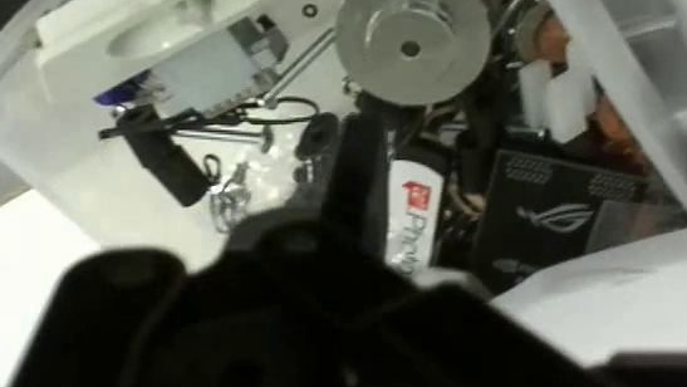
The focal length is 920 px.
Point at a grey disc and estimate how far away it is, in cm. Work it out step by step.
Pixel: (412, 38)
Opposite edges: (340, 14), (487, 58)
Apparent size = √((487 - 340)² + (58 - 14)²) = 153 px
True size ≈ 4.2 cm
Distance = focal length · true size / apparent size = 920 · 4.2 / 153 = 25.3 cm
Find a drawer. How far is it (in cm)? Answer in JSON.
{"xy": [607, 58], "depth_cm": 22.5}
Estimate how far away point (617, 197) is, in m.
0.273
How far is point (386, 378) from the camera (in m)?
0.091
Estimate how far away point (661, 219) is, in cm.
26.3
